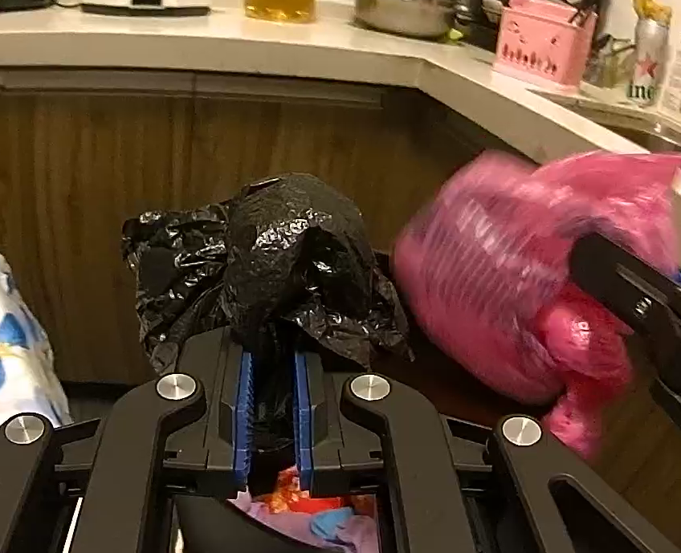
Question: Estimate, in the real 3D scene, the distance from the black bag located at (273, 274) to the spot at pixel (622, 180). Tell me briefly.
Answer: Close to 12.2 centimeters.

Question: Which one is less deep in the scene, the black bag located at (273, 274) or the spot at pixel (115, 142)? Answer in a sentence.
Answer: The closer one is the black bag located at (273, 274).

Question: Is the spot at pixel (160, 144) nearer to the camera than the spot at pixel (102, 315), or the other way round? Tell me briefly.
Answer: The spot at pixel (160, 144), it seems.

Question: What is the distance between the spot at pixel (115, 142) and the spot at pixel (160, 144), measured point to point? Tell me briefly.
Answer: roughly 6.8 centimeters

